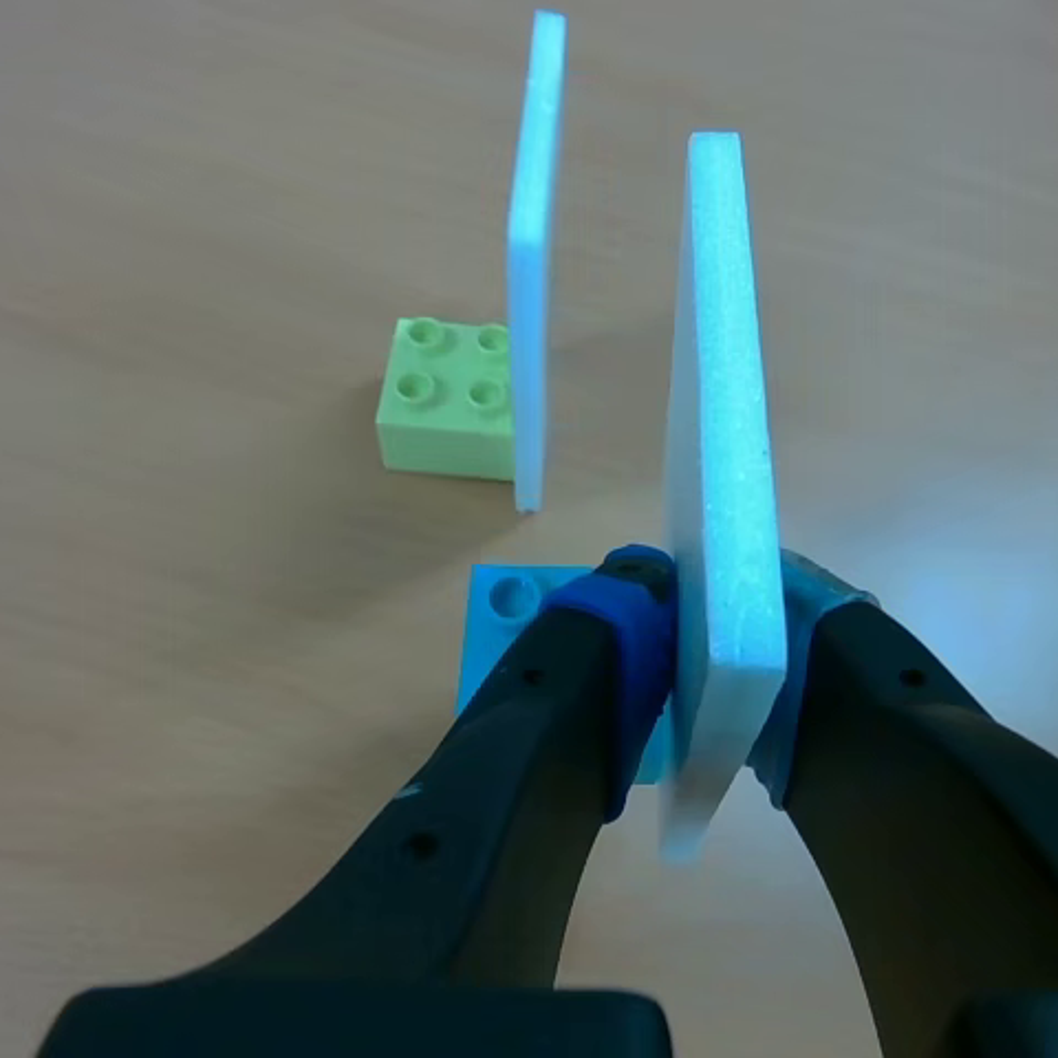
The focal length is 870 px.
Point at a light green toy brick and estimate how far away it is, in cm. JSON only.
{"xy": [441, 413], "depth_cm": 18.9}
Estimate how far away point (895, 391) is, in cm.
23.8
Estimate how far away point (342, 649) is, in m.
0.180
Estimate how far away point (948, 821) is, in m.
0.077
